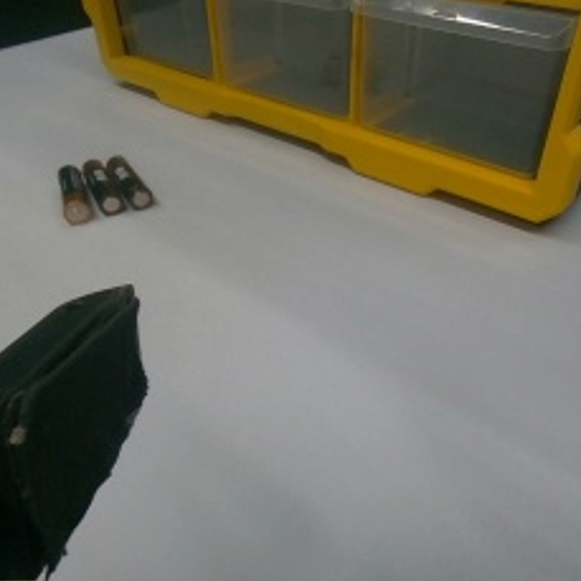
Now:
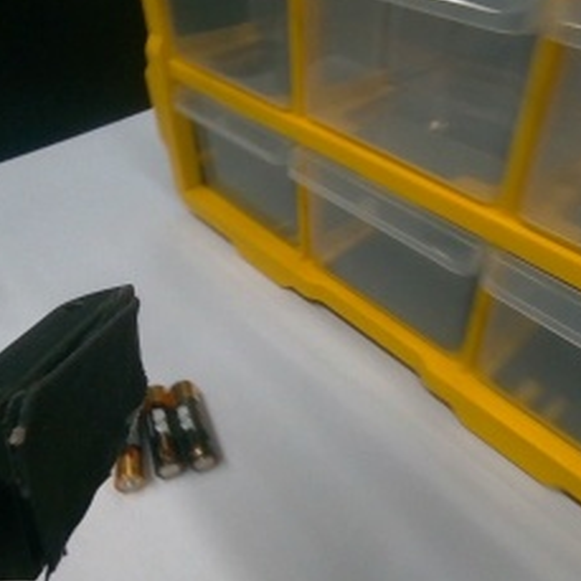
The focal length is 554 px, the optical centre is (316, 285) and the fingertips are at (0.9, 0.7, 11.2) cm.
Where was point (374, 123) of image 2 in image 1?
out of view
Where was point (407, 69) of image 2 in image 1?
out of view
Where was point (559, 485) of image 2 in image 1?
[433, 188]
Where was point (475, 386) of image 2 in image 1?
[363, 132]
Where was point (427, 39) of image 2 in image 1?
out of view
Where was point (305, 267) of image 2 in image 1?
[220, 89]
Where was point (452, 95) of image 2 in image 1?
out of view
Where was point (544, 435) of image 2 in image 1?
[423, 151]
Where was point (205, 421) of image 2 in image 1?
[140, 178]
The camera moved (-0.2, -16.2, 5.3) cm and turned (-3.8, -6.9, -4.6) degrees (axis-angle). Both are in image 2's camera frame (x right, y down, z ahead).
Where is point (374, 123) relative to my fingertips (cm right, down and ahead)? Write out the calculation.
Same point in image 1: out of view, so can't triangulate
Estimated depth: about 24.7 cm
Right of the camera = (x - centre x) * depth / focal length = (374 - 316) * 24.7 / 554 = 2.6 cm
Down from the camera = (y - centre y) * depth / focal length = (123 - 285) * 24.7 / 554 = -7.2 cm
Offset = (right, down, depth) - fingertips = (2.6, -7.2, 24.7) - (0.9, 0.7, 11.2) = (1.7, -7.9, 13.5) cm
If I closed now, would that point be between the fingertips? no
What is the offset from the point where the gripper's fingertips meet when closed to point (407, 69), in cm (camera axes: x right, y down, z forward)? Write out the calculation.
Same point in image 1: out of view, so can't triangulate
Estimated depth: about 22.0 cm
Right of the camera = (x - centre x) * depth / focal length = (407 - 316) * 22.0 / 554 = 3.6 cm
Down from the camera = (y - centre y) * depth / focal length = (69 - 285) * 22.0 / 554 = -8.6 cm
Offset = (right, down, depth) - fingertips = (3.6, -8.6, 22.0) - (0.9, 0.7, 11.2) = (2.7, -9.3, 10.8) cm
If I closed now, would that point be between the fingertips? no
